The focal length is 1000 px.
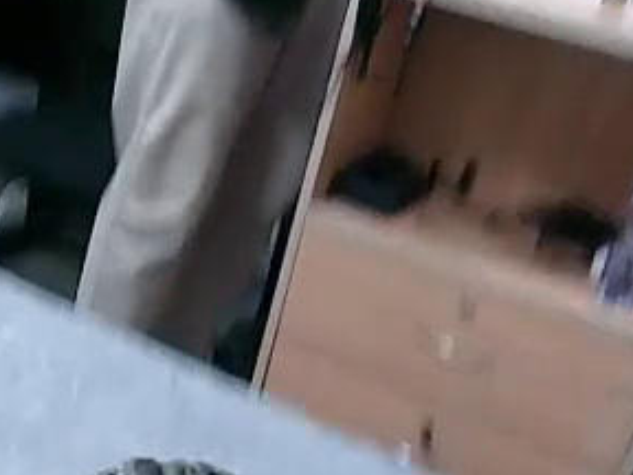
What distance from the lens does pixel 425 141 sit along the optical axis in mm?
1383

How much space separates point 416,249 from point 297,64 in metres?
0.279

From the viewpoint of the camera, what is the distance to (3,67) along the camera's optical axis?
232.8 cm

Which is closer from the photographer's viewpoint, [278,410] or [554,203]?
[278,410]

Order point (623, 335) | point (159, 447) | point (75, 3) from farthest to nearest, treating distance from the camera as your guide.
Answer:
point (75, 3)
point (623, 335)
point (159, 447)

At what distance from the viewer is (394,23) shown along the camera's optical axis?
1.294m

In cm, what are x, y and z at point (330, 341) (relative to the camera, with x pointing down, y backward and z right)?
(13.8, -132.8, 1.9)

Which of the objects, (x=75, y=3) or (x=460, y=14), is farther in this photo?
(x=75, y=3)

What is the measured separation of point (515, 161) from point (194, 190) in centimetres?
42.2

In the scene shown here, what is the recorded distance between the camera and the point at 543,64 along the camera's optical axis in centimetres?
129.7

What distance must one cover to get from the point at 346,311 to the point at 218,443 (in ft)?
2.215

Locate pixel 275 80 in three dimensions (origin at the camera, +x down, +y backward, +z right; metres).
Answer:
(-0.202, -1.306, -0.053)

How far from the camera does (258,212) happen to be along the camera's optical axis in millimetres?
1421

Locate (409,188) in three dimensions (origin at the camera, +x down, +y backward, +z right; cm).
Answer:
(-6.3, -131.8, 11.9)

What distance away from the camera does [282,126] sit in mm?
1343

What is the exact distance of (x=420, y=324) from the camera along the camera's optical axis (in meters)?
1.272

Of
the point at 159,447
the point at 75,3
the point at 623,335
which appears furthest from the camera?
the point at 75,3

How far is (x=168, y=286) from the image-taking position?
4.536ft

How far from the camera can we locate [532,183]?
1.358 metres

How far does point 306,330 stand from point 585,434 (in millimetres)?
369

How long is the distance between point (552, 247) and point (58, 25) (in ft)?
4.547

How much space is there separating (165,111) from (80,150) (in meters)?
0.690

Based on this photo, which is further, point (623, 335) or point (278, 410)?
point (623, 335)
